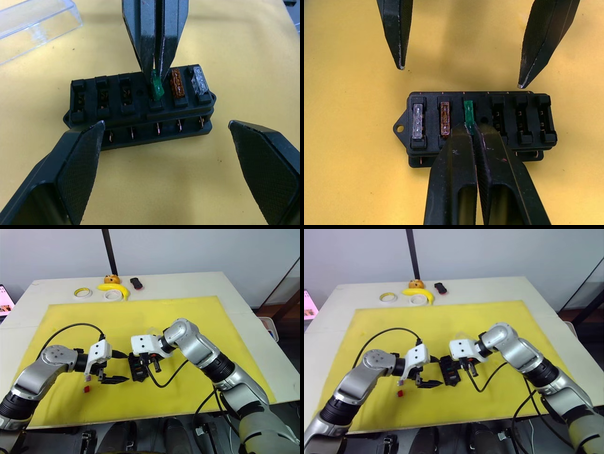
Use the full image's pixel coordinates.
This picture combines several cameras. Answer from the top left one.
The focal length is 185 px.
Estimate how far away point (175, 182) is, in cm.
11.8
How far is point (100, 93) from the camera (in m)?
0.121
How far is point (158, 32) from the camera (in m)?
0.099
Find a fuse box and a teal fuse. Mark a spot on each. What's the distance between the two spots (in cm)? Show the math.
Fuse box: at (140, 109), depth ≈ 11.3 cm
Teal fuse: at (156, 88), depth ≈ 10.8 cm
Offset in the image plane ≈ 1.6 cm
Depth offset = 11.3 − 10.8 = 0.5 cm
Total distance = √(offset in the image plane² + depth offset²) = √(1.6² + 0.5²) = 1.7 cm
